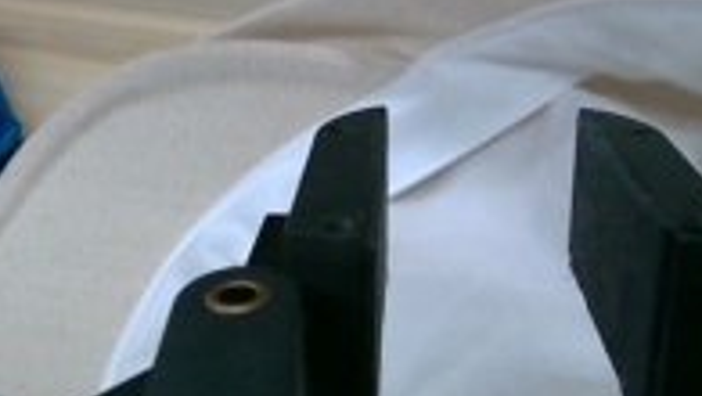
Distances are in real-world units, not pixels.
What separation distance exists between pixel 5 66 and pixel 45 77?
0.079 feet

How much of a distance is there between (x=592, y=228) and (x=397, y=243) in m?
0.12

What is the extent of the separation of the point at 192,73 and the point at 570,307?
13.0cm

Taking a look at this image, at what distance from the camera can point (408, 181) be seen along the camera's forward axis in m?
0.22

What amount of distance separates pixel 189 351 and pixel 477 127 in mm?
164

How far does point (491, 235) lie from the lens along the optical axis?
0.696 ft

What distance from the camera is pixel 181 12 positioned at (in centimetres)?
30.9

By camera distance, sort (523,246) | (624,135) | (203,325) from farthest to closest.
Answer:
(523,246)
(624,135)
(203,325)

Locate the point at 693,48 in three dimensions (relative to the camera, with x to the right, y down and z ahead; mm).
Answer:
(69, -30, 150)

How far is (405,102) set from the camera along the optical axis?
22.0cm

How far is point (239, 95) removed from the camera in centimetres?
23.8

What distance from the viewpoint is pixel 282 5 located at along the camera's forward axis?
22.6cm

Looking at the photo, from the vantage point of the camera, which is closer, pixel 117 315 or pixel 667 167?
pixel 667 167

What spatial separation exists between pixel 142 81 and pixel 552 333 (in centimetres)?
14.3

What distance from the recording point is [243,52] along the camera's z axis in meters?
0.23

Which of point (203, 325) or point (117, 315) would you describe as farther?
point (117, 315)

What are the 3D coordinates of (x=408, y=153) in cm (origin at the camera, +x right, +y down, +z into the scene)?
(1.7, -1.3, 22.2)

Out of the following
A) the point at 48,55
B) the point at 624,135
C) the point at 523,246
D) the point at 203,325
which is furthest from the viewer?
the point at 48,55

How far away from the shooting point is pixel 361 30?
22.1 centimetres

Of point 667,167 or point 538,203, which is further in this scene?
point 538,203

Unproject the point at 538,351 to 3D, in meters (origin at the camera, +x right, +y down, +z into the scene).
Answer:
(0.045, 0.037, 0.190)

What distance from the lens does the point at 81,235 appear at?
0.771ft
